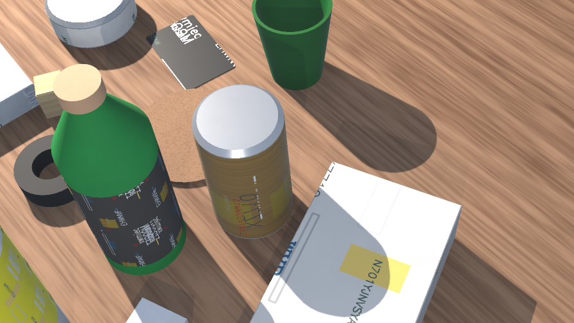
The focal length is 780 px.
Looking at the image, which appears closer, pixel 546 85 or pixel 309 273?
pixel 309 273

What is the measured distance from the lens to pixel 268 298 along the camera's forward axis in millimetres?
546

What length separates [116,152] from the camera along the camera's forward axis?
1.646ft

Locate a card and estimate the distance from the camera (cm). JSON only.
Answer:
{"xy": [190, 52], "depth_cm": 75.0}

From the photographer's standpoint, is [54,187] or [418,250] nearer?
[418,250]

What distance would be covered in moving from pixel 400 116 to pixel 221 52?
18.5cm

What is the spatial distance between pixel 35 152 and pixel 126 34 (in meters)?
0.166

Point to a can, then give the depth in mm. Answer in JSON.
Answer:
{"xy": [245, 159], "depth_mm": 535}

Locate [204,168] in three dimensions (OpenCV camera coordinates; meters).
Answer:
(-0.060, 0.005, 0.568)

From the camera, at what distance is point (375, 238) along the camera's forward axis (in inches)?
22.33

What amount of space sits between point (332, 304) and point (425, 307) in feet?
0.245

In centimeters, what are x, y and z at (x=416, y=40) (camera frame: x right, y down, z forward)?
(12.4, -11.6, 74.3)

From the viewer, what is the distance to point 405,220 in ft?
1.885

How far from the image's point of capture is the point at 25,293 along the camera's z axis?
50.0cm

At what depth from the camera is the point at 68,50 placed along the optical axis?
30.04 inches

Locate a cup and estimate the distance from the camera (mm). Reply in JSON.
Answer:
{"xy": [296, 49], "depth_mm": 660}

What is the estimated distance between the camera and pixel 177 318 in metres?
0.570

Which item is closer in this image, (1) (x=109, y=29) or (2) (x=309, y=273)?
(2) (x=309, y=273)

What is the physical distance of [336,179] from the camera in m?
0.599

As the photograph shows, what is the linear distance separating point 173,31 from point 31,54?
0.140 metres

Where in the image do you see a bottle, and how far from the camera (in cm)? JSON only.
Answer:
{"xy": [116, 173], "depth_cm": 50.7}
